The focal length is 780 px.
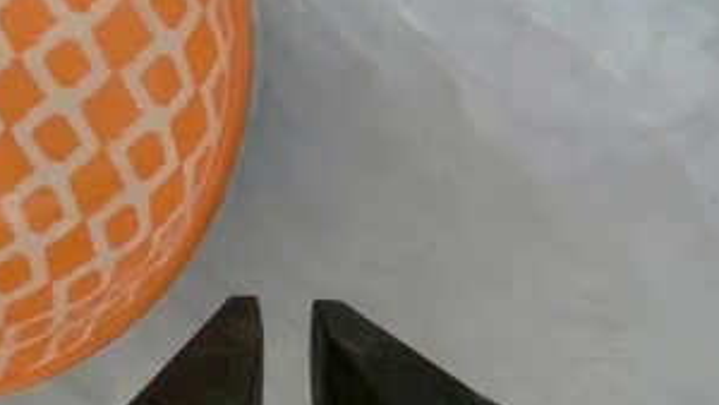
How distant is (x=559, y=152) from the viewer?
17.3cm

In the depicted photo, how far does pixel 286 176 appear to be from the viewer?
176 mm

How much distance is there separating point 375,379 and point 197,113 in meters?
0.090

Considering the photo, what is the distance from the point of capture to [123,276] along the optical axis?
0.143 meters

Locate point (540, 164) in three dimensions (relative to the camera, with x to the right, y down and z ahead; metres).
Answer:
(0.037, -0.008, 0.174)

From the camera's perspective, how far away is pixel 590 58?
0.559ft

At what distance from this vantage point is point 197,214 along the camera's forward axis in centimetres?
11.7

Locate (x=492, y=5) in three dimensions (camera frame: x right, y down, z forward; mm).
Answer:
(26, -40, 170)

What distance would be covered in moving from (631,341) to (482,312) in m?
0.031

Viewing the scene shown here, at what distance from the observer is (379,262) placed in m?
0.178

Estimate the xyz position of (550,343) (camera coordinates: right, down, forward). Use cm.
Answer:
(4.0, 3.0, 17.9)

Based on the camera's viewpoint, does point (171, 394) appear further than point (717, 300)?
No

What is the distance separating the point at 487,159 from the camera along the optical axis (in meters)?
0.174

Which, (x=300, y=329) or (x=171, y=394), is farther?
(x=300, y=329)

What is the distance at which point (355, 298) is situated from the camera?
180mm

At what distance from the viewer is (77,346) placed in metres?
0.120

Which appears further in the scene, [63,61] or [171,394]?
[63,61]

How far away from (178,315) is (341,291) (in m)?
0.039

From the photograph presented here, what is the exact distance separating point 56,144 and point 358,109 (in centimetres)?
6.7

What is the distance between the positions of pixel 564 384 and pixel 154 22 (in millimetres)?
117
